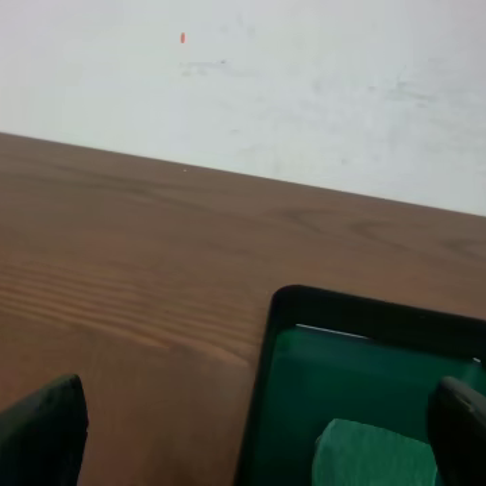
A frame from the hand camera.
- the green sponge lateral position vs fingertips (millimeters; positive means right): 60
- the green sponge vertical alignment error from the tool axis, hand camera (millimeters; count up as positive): -133
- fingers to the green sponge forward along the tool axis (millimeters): 89
